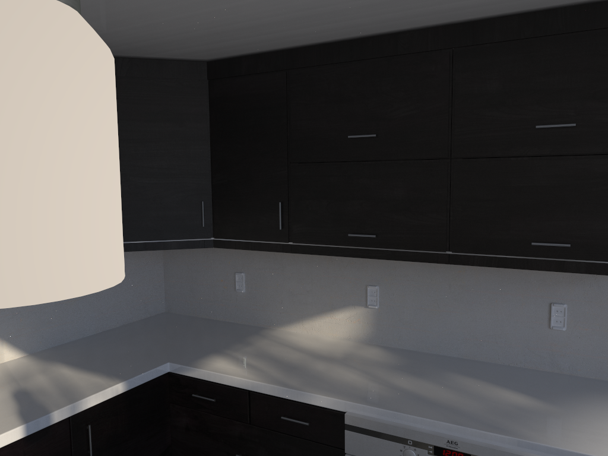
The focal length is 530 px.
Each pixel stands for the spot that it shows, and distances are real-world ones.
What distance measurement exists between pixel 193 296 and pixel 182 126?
110cm

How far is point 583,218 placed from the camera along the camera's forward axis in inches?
71.2

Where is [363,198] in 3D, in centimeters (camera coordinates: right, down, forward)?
(25, -16, 221)

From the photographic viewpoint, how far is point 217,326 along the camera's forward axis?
9.70ft

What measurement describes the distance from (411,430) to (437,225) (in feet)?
2.52

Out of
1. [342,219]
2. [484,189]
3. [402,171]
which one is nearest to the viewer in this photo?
[484,189]

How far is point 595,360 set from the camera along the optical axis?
213cm

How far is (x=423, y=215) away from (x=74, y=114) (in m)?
1.95

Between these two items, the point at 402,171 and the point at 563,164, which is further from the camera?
the point at 402,171

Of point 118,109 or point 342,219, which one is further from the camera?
point 118,109

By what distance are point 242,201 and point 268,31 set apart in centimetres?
80

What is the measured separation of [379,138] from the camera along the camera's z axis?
2143 mm

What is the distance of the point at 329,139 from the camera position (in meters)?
2.25

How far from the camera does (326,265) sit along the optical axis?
8.87 ft

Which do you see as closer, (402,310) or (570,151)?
(570,151)

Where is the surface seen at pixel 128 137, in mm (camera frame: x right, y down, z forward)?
(-824, -464, 2473)

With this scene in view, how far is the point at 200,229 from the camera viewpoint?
2.61 metres

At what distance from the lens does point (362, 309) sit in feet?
8.61

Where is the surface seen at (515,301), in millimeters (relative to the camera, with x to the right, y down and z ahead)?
(908, 280, 2264)

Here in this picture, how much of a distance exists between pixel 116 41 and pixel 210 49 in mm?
397

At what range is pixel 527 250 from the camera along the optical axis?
191 cm

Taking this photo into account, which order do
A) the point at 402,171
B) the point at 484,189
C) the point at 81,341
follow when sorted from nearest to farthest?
the point at 484,189 → the point at 402,171 → the point at 81,341

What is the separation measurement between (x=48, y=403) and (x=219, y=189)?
1180 mm
